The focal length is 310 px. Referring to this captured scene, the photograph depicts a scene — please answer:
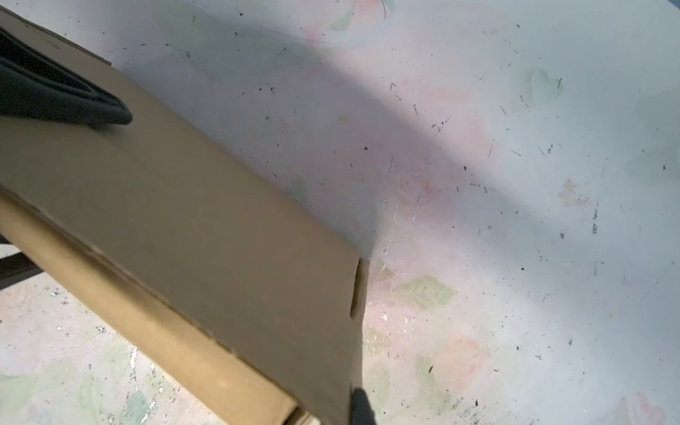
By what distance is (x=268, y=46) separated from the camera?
0.31 metres

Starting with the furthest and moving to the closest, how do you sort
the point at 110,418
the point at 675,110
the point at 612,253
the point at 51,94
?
the point at 675,110, the point at 612,253, the point at 110,418, the point at 51,94

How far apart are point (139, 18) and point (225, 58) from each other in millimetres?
90

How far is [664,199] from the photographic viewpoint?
300mm

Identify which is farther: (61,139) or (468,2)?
(468,2)

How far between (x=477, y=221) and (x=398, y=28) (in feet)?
0.63

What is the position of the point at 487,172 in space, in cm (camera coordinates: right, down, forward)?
(14.2, -3.5, 29.9)

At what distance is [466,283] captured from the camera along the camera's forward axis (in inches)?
11.19

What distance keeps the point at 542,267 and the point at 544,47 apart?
20.5 centimetres

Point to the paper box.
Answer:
[189,234]

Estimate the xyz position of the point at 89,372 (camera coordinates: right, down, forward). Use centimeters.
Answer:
(-21.6, 13.0, 26.6)

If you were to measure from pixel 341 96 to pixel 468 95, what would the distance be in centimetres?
12.4

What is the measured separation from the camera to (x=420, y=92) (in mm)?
307

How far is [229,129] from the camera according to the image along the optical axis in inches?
11.69

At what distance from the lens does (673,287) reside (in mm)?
289

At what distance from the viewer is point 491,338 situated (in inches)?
10.96

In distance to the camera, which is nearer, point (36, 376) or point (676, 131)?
point (36, 376)

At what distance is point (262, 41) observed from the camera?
30.9cm
